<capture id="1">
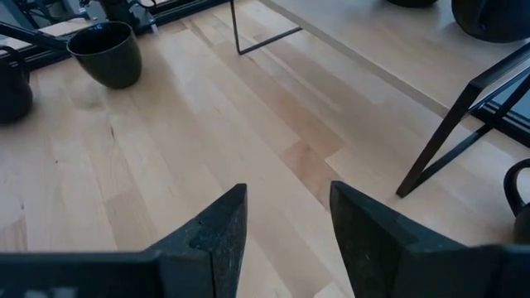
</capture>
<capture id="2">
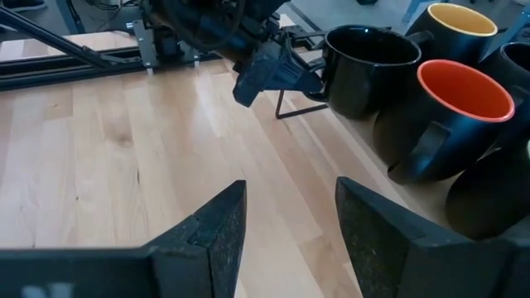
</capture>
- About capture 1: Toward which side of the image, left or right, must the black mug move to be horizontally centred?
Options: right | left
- right
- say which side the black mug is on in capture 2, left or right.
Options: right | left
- right
